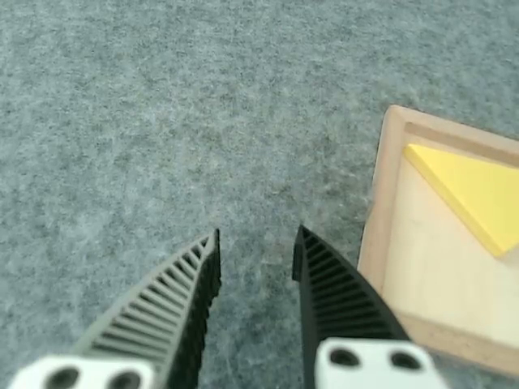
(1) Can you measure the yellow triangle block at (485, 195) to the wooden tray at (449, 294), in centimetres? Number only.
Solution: 5.4
